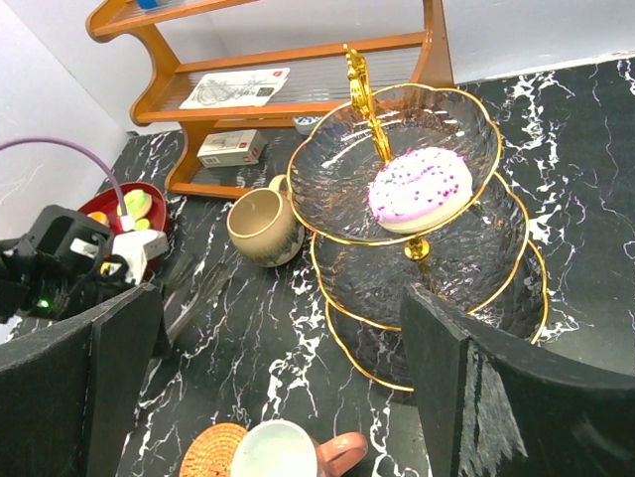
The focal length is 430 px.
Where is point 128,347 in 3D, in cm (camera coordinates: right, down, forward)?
(-5.3, 3.1, 11.8)

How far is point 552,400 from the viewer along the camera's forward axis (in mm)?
63

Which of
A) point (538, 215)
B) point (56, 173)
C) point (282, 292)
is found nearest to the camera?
point (538, 215)

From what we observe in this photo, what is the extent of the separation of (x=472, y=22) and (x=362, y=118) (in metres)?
0.41

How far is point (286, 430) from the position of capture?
379 millimetres

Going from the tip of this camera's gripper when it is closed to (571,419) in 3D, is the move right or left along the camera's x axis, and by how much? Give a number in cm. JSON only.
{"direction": "right", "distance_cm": 4.8}

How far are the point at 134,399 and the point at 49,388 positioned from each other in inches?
1.86

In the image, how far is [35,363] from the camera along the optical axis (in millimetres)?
76

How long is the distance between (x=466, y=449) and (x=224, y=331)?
0.53 metres

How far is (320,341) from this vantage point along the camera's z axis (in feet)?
1.74

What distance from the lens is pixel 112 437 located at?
0.11 meters

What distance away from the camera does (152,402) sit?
1.859 ft

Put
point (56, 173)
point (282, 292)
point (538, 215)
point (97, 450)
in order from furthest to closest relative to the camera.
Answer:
point (56, 173)
point (282, 292)
point (538, 215)
point (97, 450)

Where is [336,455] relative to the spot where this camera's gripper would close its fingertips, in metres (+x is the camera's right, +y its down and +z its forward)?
(0.031, 0.168, 0.221)

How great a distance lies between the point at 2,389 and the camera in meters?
0.07

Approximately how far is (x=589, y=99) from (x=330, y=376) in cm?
50.6

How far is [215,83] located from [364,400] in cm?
51.8

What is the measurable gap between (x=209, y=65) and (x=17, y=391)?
2.432 ft

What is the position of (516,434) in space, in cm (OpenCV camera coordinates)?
(3.3, 3.3, 7.3)

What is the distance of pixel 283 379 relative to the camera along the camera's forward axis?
520 millimetres

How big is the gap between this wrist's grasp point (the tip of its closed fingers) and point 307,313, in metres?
0.42

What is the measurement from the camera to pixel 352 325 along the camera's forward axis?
1.738 ft

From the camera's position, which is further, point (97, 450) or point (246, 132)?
point (246, 132)

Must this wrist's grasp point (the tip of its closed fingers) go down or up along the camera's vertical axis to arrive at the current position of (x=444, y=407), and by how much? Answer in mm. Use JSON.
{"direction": "down", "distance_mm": 22}

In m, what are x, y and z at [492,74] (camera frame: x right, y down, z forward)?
(0.277, -0.260, 0.693)

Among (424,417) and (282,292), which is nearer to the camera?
(424,417)

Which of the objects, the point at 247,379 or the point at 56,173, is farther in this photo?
the point at 56,173
